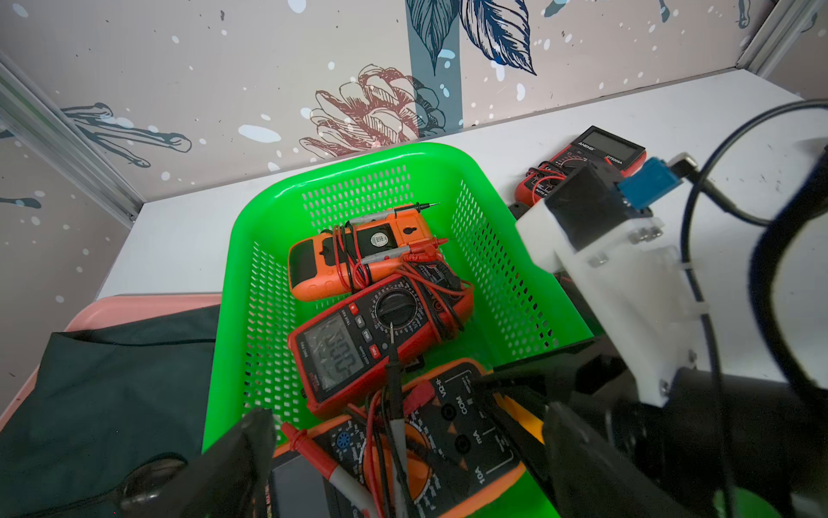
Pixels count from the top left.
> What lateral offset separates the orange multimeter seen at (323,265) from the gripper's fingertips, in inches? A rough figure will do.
4 to the left
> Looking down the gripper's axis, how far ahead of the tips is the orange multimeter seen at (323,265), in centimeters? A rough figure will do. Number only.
21
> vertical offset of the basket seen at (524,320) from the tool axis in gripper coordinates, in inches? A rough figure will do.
3 down
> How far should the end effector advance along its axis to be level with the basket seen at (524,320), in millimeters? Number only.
136
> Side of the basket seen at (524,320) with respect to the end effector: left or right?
right
